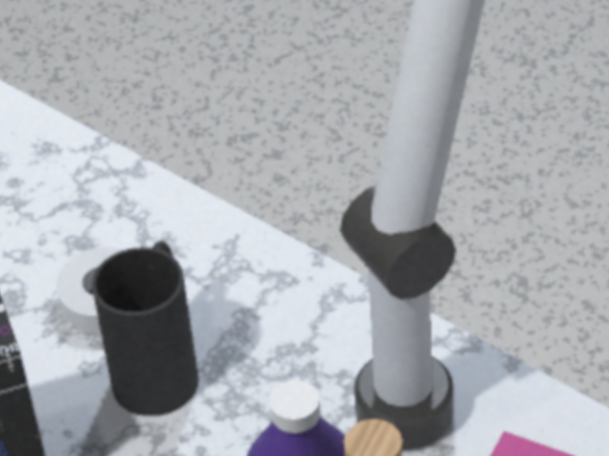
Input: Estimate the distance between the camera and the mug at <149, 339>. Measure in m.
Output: About 1.45 m from the camera.
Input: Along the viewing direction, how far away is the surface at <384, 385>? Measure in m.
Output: Its depth is about 1.45 m.
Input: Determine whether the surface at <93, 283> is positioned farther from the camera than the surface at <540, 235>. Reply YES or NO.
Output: NO
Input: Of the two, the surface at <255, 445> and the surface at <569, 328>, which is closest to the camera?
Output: That would be the surface at <255, 445>.
